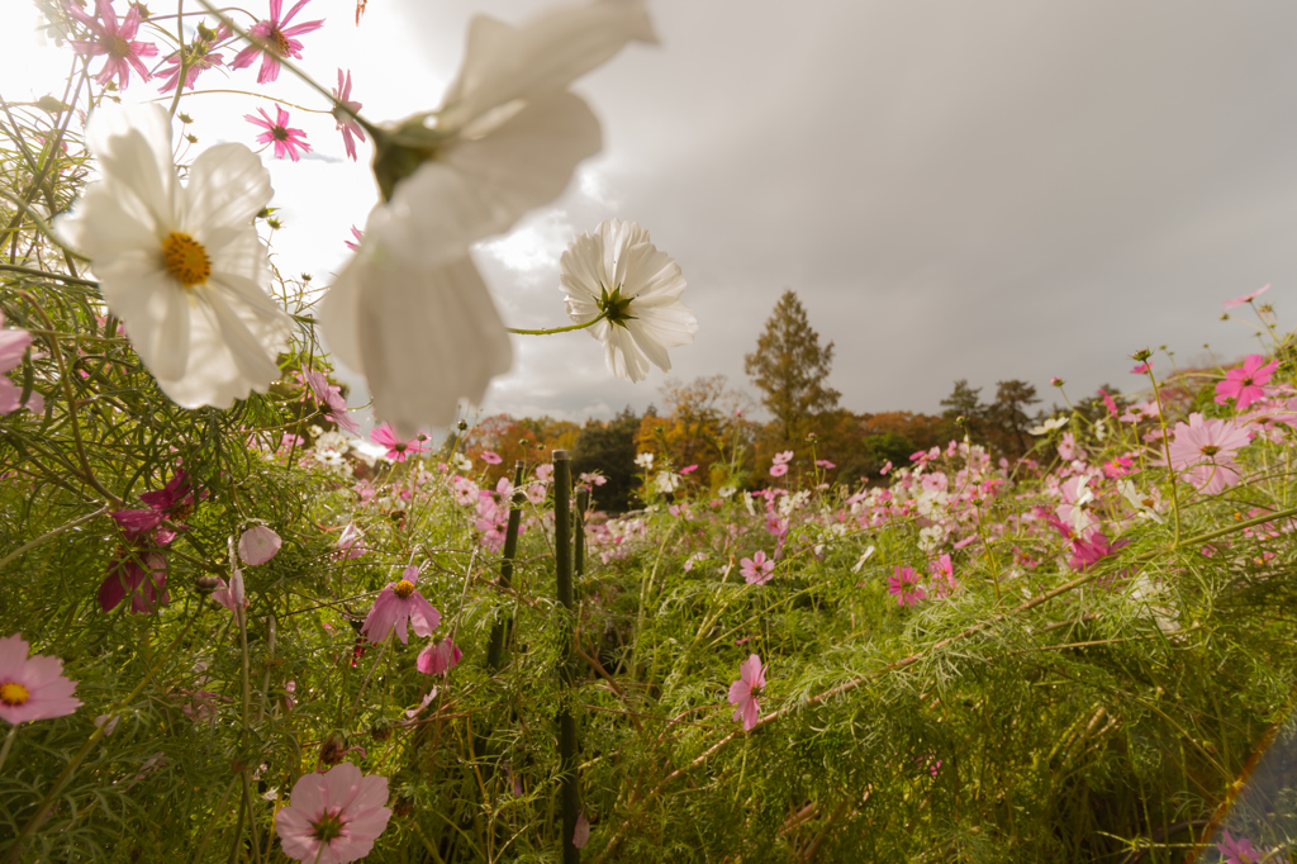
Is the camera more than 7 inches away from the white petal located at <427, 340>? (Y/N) N
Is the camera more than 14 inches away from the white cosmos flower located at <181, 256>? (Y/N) N
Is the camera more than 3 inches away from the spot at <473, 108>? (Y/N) Y
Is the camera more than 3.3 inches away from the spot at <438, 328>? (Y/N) Y
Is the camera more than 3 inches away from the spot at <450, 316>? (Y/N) Y
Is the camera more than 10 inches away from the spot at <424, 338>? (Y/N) N
